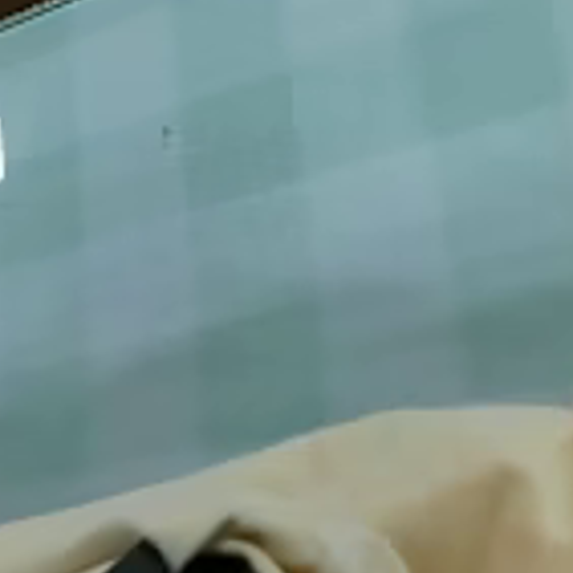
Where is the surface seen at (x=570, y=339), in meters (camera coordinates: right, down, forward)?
(0.075, 0.015, 0.260)

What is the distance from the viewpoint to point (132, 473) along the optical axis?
290 mm

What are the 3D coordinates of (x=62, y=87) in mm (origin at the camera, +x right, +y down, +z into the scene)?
(-82, -74, 344)

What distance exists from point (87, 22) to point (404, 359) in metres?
0.177

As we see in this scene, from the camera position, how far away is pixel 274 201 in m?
0.302

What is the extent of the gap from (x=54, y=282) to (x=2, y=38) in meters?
0.107

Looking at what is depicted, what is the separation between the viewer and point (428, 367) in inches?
10.63

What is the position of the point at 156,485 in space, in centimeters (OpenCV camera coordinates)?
(-4.0, 6.2, 28.5)

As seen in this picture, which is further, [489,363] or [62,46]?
[62,46]

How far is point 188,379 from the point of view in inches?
11.52

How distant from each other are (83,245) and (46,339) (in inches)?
1.38

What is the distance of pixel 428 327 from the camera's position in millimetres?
273

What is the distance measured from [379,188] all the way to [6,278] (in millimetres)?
136

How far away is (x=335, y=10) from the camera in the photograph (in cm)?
31.5

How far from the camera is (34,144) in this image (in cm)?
34.1

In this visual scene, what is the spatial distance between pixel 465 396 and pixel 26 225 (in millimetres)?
167

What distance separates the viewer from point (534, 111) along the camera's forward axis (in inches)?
11.13

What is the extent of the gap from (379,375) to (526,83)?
3.71 inches

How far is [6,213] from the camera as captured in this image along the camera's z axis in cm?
33.6

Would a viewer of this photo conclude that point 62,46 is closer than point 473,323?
No
